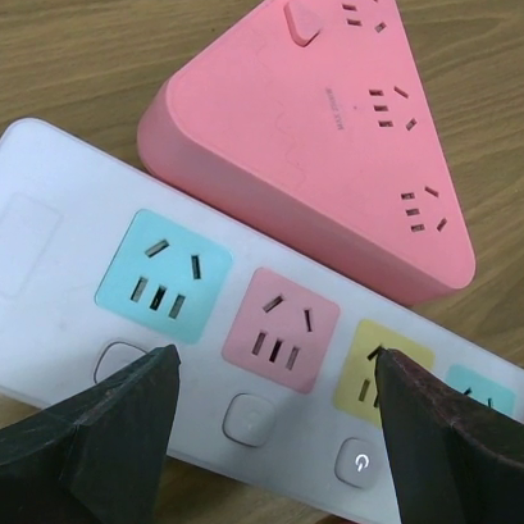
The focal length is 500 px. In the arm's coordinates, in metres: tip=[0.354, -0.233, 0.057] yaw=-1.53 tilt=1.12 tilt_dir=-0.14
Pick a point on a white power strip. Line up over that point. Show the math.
White power strip: at (71, 264)
Spot straight below the gripper: (261, 361)
Offset right in the picture ~ -0.058 m
Offset up in the picture ~ 0.026 m
Picture right, in the arm's axes = (cos(yaw), sin(yaw)) = (cos(-1.53), sin(-1.53)) = (0.041, -0.999)
Picture up, in the arm's axes = (-sin(yaw), cos(yaw)) = (0.999, 0.041)
Move = offset right * picture right + offset up * picture up = -0.058 * (0.041, -0.999) + 0.026 * (0.999, 0.041) = (0.024, 0.059) m
Target = tip + move = (0.354, -0.233) + (0.024, 0.059) = (0.378, -0.174) m
Distance to move = sqrt(0.024**2 + 0.059**2) = 0.064 m
Lined up to begin with (within 0.02 m)? 0.064 >= 0.02, so no
